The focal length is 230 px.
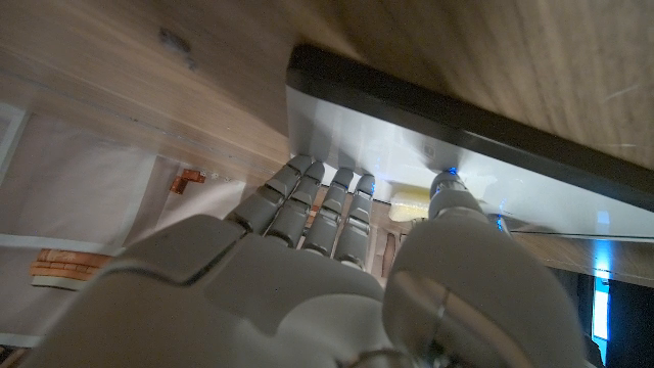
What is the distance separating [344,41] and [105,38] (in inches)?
6.74

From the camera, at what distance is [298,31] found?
106mm

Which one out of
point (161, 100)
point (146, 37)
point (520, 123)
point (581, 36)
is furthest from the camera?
point (161, 100)

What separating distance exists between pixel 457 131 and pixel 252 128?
0.665 feet

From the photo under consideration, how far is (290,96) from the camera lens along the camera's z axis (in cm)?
11.8

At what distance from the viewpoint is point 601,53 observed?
0.263 feet

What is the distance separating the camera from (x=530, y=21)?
0.076 metres

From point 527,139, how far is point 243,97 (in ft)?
0.624

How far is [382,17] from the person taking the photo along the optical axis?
8.9cm

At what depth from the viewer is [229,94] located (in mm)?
185

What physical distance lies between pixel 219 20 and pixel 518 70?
0.455 feet

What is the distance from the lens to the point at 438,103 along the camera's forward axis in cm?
11.2

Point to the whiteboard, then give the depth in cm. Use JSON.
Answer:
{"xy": [460, 143], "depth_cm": 11.8}

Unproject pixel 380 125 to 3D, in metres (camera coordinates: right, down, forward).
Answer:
(0.026, -0.033, 0.119)

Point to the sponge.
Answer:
(412, 199)

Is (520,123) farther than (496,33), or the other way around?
(520,123)

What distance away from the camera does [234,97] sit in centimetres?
18.8

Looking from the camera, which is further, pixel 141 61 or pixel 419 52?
pixel 141 61

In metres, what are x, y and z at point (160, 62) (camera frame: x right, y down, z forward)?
(-0.125, -0.088, 0.167)
